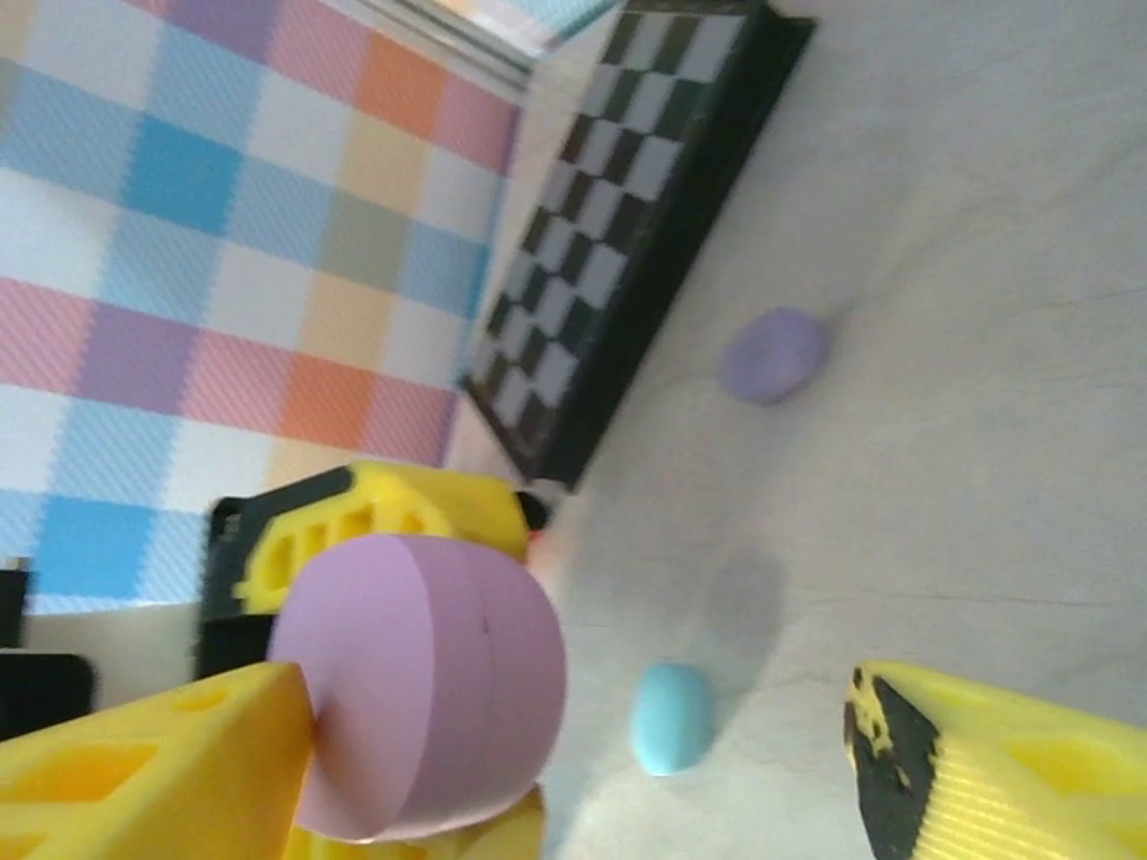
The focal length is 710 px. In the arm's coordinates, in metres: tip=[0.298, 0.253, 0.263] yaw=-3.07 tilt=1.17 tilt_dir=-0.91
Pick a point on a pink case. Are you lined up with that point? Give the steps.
Pink case: at (423, 640)
Going straight down, the gripper lands at: (576, 697)
Error right in the picture ≈ -0.003 m
Error up in the picture ≈ 0.005 m
Picture right, in the arm's axes = (cos(yaw), sin(yaw)) = (cos(-3.07), sin(-3.07)) = (-0.997, -0.072)
Picture up, in the arm's axes = (-sin(yaw), cos(yaw)) = (0.072, -0.997)
Move = error right × picture right + error up × picture up = -0.003 × (-0.997, -0.072) + 0.005 × (0.072, -0.997) = (0.003, -0.005) m
New position = tip + move = (0.298, 0.253) + (0.003, -0.005) = (0.301, 0.248) m
Distance to move = √(0.003² + (-0.005)²) = 0.006 m
Lined up (within 0.02 m)? 0.006 < 0.02, so yes
